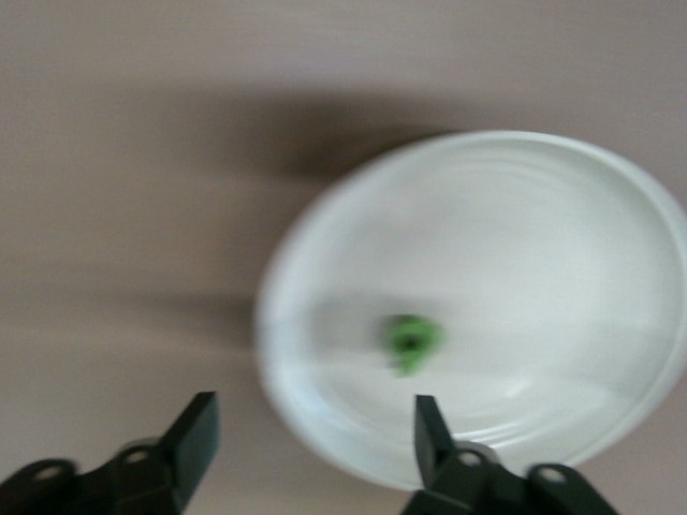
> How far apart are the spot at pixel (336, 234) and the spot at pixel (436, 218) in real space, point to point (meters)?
0.046 metres.
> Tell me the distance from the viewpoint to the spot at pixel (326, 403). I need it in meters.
0.221 metres.
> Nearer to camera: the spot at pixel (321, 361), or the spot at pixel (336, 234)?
The spot at pixel (336, 234).
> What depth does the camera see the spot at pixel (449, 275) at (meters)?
0.201 metres.
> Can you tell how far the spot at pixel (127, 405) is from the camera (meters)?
0.242 metres.
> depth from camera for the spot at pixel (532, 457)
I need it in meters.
0.229 metres.
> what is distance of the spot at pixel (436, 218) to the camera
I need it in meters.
0.189 metres.
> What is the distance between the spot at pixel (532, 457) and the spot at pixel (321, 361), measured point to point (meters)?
0.131 metres.
